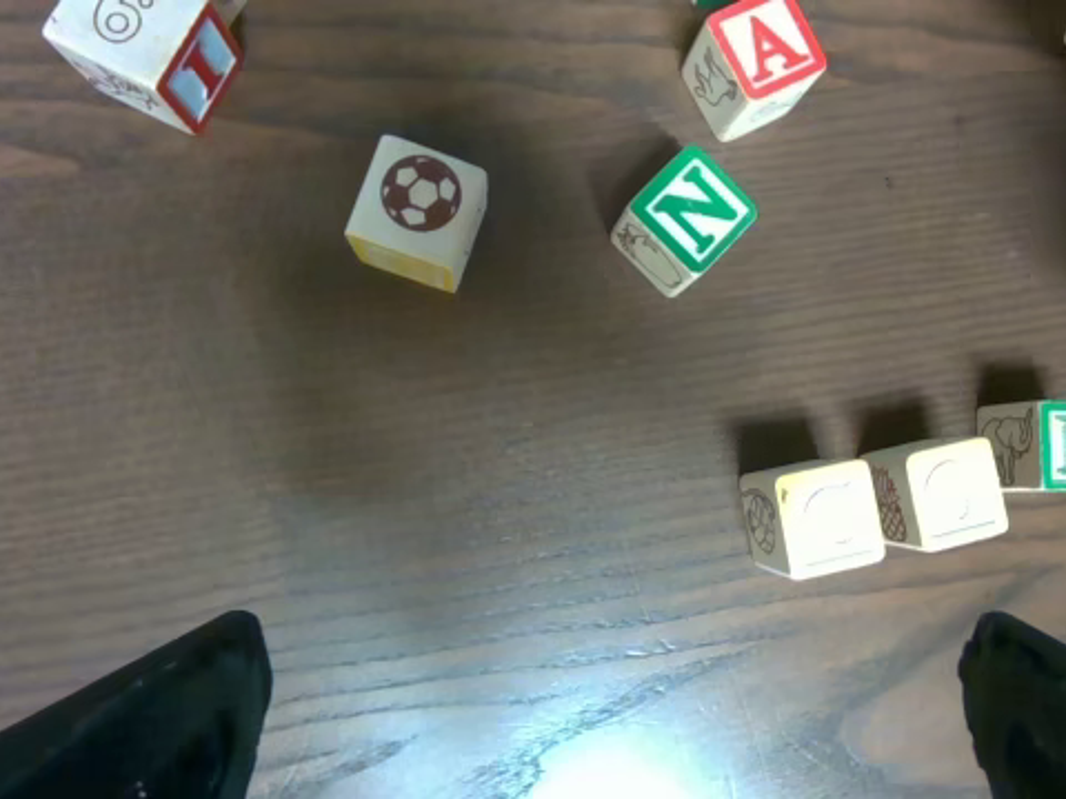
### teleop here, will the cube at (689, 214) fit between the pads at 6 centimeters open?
Yes.

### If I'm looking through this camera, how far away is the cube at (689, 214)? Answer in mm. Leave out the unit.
207

